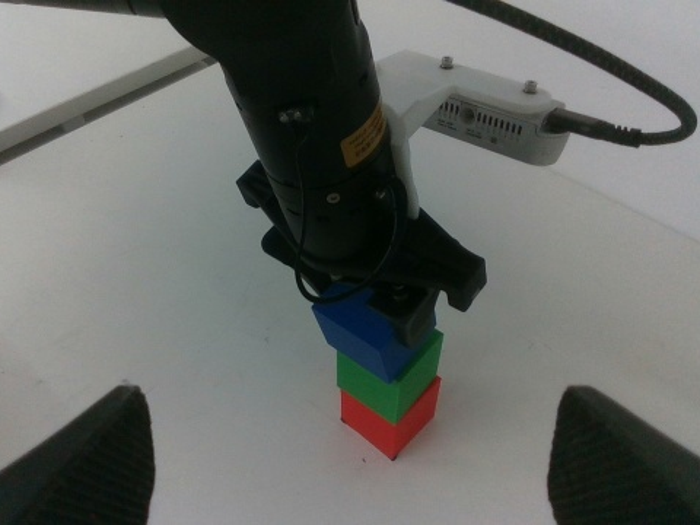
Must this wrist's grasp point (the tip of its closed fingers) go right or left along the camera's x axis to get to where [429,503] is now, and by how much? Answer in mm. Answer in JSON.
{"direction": "right", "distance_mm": 53}

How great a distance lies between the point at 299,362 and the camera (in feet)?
1.726

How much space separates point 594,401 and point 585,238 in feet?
1.801

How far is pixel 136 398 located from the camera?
108 mm

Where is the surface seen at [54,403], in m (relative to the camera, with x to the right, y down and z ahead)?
(-0.226, 0.108, 0.498)

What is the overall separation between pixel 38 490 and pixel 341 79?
0.561ft

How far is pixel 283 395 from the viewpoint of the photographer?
0.506 m

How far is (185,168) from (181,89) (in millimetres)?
149

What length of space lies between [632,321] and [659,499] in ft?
1.683

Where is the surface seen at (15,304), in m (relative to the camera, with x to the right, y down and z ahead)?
(-0.291, 0.036, 0.563)

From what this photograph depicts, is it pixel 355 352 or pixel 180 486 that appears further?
pixel 180 486

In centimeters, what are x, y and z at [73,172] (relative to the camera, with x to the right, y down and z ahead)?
(-28.9, -9.4, 68.0)

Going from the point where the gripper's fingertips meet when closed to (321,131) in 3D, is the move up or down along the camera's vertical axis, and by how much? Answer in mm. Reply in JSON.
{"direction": "up", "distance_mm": 78}

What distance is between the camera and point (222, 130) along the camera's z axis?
72.7cm

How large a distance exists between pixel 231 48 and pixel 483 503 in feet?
1.194

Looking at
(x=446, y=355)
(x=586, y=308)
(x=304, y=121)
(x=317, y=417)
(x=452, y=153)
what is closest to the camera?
(x=304, y=121)

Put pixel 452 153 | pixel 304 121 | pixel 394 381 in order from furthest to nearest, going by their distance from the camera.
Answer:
pixel 452 153
pixel 394 381
pixel 304 121

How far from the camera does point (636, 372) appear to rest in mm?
528

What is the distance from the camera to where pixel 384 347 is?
1.179 ft

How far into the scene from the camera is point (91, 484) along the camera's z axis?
8.9 centimetres

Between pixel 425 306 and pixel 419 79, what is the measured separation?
110mm

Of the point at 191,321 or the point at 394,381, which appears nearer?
the point at 394,381

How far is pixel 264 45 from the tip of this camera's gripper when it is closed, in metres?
0.130

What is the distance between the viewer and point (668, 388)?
0.519 metres

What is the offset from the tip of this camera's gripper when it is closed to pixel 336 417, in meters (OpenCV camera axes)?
(-0.011, 0.085, 0.375)

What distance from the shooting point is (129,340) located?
1.767 ft

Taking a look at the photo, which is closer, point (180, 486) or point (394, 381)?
point (394, 381)
